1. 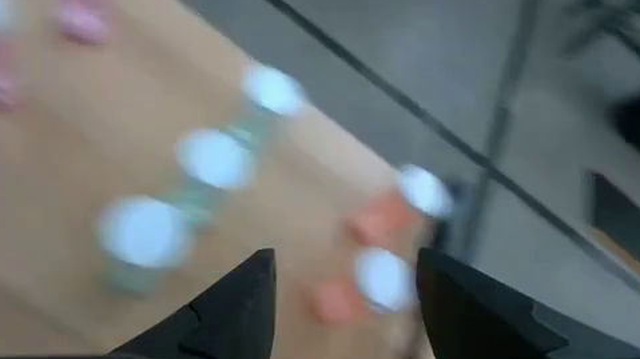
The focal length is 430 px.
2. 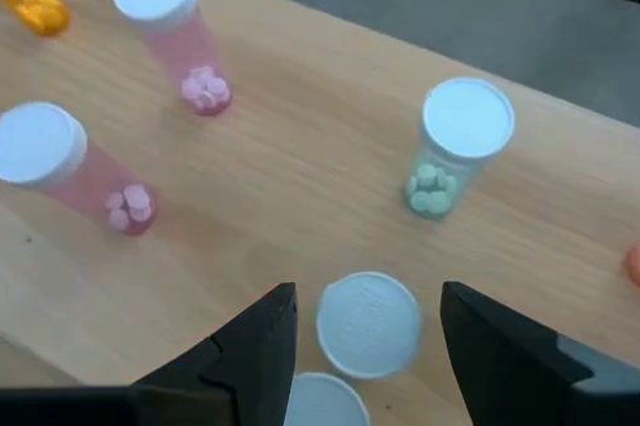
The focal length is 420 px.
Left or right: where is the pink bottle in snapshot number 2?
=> left
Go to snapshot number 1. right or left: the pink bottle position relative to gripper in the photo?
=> left
